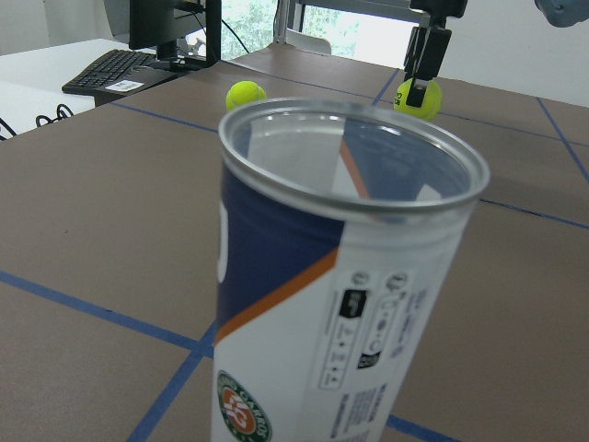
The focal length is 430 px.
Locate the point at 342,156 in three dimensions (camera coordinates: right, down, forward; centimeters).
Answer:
(1.8, -2.5, 16.1)

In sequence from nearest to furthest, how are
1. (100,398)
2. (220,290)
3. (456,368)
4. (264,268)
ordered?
(264,268)
(220,290)
(100,398)
(456,368)

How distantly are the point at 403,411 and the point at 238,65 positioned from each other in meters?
0.946

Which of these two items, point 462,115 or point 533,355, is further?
point 462,115

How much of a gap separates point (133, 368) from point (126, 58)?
1.157 metres

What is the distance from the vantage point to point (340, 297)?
11.1 centimetres

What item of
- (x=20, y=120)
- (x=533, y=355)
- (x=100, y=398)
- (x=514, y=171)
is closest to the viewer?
(x=100, y=398)

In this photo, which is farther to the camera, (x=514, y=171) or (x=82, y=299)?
(x=514, y=171)

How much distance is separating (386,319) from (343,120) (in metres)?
0.075

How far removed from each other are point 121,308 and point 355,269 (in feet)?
0.943

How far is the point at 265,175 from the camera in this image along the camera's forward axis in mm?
100

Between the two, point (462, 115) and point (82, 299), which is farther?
point (462, 115)

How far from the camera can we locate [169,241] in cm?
42.4

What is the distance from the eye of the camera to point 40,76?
111.3 cm

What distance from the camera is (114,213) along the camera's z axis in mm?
454

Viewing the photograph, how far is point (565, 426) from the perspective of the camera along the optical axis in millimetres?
303

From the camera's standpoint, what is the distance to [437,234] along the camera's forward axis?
105 mm

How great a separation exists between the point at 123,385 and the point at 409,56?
543 mm

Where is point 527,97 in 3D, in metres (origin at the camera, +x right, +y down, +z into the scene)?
(0.656, -0.353, 1.198)

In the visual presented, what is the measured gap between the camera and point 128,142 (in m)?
0.607

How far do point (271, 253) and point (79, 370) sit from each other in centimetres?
24.5

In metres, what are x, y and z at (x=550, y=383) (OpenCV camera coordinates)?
(0.201, 0.126, 0.334)

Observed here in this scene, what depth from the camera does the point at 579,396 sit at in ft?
1.074
